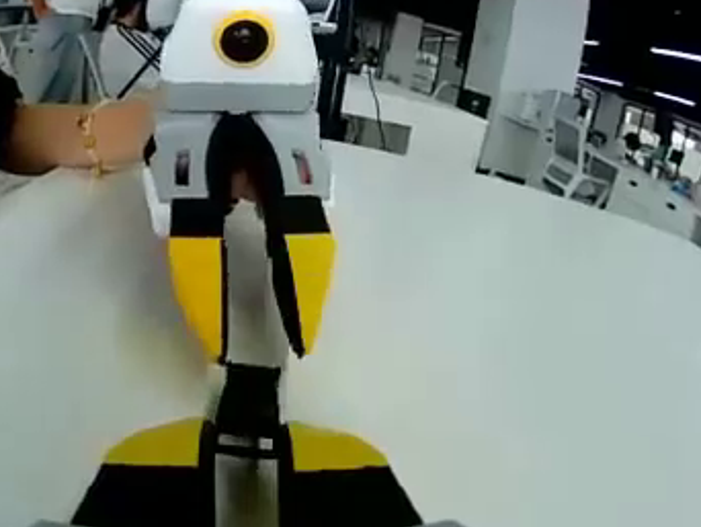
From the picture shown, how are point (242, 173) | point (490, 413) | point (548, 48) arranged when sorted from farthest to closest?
point (548, 48)
point (242, 173)
point (490, 413)

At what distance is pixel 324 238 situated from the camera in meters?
0.187

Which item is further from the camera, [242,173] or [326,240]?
[242,173]

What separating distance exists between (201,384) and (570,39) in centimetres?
524.2

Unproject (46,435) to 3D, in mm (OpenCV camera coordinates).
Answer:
(-102, 64, 115)

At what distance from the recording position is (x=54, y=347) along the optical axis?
0.499 ft

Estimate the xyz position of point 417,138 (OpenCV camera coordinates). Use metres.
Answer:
(0.345, -0.605, 2.063)

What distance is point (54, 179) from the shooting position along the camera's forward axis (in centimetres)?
29.6

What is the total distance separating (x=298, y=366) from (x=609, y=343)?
0.240 metres

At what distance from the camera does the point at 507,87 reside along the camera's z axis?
418.0 centimetres

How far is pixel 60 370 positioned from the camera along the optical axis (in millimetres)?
143

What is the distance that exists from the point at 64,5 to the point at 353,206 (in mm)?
1869

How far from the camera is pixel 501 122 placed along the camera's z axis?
430.2cm

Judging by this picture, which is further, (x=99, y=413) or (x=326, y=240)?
(x=326, y=240)

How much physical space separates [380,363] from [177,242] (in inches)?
4.37

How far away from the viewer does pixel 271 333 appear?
20.8 centimetres

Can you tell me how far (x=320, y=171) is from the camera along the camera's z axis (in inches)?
8.14

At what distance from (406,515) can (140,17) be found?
166.2 centimetres

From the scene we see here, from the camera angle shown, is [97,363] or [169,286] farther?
[169,286]

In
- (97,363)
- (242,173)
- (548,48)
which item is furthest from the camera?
(548,48)

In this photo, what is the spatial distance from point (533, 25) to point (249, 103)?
194.38 inches

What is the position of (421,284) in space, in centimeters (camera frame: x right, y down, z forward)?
(4.8, 1.4, 29.1)

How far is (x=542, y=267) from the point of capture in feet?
1.232
